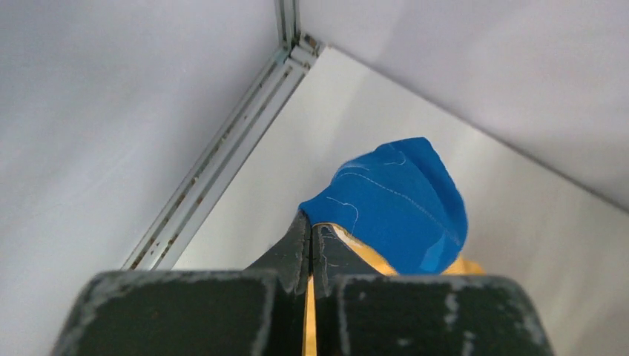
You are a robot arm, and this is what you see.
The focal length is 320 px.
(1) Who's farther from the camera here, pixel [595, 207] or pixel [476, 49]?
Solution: pixel [595, 207]
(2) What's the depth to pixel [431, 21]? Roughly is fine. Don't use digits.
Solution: four hundred twenty-four millimetres
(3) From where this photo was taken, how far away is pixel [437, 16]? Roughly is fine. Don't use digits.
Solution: four hundred twelve millimetres
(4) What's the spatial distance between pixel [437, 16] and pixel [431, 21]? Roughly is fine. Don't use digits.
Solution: twelve millimetres
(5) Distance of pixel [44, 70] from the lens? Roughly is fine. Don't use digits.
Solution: two hundred forty-six millimetres
